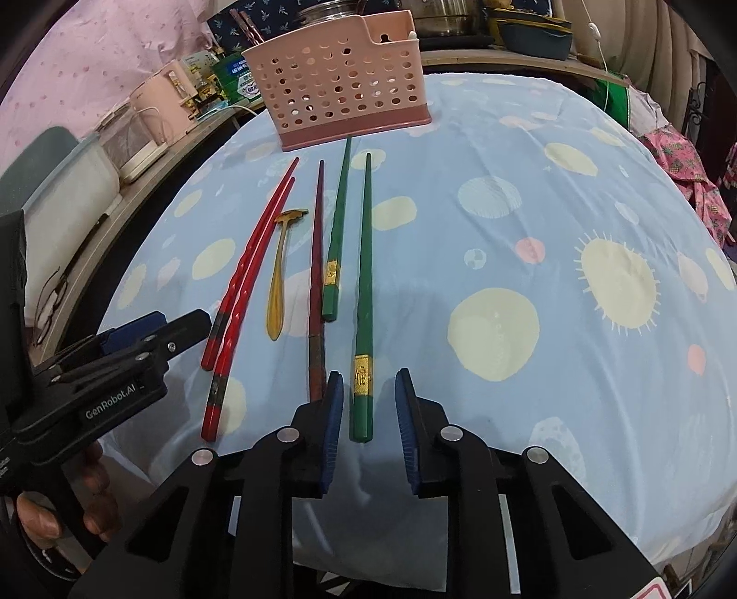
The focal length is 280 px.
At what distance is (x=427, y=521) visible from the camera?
9.1cm

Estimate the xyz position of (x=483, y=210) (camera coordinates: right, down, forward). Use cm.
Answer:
(7.5, -6.5, 17.0)

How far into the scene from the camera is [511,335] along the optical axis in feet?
0.409

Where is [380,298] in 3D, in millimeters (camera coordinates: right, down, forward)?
(6, -6, 153)

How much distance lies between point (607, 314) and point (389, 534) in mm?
151

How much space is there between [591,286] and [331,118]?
29.7cm

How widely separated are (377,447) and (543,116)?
383 mm

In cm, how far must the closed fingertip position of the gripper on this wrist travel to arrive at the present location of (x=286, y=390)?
4.5

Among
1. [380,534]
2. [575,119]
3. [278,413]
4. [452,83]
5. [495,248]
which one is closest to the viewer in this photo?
[380,534]

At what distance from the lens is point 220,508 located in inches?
2.14

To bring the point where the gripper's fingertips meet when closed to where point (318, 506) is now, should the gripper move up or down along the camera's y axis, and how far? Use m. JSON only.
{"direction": "down", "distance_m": 0.050}

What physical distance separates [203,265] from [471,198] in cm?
22.2

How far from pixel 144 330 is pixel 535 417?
0.245 m

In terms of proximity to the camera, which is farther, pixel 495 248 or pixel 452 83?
pixel 452 83

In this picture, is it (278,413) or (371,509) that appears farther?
(278,413)

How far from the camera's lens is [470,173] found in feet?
0.638

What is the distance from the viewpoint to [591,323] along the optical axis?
0.376ft

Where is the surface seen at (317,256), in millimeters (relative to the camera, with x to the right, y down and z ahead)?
(-34, -34, 180)

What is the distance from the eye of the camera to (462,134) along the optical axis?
23.1 cm

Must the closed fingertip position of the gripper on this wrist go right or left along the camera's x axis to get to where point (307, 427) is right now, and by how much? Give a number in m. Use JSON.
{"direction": "left", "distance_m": 0.021}

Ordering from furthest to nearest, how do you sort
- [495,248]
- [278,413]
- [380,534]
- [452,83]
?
1. [452,83]
2. [495,248]
3. [278,413]
4. [380,534]

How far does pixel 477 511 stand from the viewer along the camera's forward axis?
0.048 meters

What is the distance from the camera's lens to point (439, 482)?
0.208ft

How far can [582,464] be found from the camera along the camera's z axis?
0.084 metres

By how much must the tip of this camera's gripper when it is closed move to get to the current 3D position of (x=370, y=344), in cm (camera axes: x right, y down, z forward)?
(-0.1, -2.0, 0.8)

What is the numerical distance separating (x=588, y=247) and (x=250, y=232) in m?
0.254
